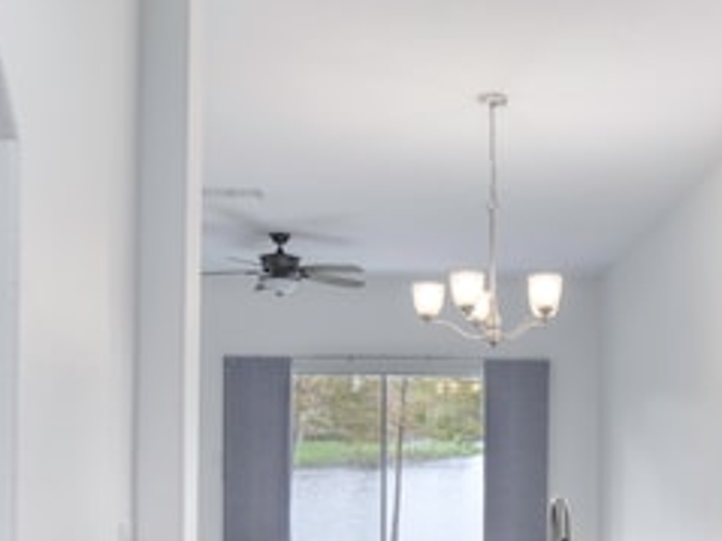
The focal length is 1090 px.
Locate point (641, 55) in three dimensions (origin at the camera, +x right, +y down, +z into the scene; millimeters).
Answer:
(899, -681, 3478)

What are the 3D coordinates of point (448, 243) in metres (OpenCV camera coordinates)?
(0.57, -0.17, 7.04)

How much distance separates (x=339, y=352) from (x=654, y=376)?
2.96 metres

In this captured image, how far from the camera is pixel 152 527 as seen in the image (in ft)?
8.80

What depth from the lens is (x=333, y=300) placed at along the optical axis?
852cm

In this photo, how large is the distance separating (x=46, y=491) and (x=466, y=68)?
2132 millimetres

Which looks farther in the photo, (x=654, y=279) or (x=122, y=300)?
(x=654, y=279)

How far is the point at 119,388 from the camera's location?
8.47 ft

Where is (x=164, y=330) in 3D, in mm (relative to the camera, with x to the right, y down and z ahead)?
(-468, 153, 2735)

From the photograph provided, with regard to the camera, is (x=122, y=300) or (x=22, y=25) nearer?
(x=22, y=25)

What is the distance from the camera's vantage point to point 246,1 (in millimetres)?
3222

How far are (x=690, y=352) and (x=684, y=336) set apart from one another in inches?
6.3

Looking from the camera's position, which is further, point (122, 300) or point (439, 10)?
point (439, 10)

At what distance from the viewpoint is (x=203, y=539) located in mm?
8273

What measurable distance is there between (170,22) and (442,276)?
5787 millimetres

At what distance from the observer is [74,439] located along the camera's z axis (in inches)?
89.2

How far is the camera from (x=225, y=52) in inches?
144

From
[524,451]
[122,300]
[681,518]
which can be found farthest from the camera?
[524,451]

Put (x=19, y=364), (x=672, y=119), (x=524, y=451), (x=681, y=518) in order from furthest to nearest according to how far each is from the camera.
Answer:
(x=524, y=451) → (x=681, y=518) → (x=672, y=119) → (x=19, y=364)

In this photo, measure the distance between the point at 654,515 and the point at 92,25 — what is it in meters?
4.57

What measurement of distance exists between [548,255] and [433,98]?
11.8 feet

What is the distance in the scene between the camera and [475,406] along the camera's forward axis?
27.3 feet

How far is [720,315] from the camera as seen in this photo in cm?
475
